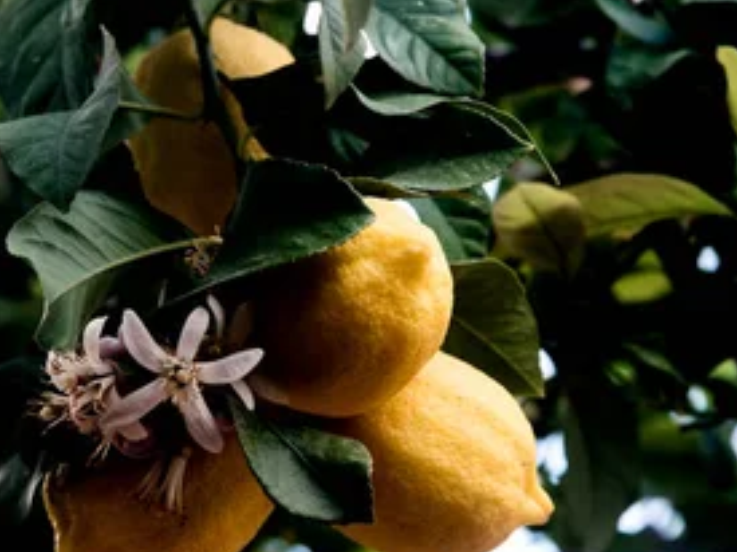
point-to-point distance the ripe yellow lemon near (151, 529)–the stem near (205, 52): 16 centimeters
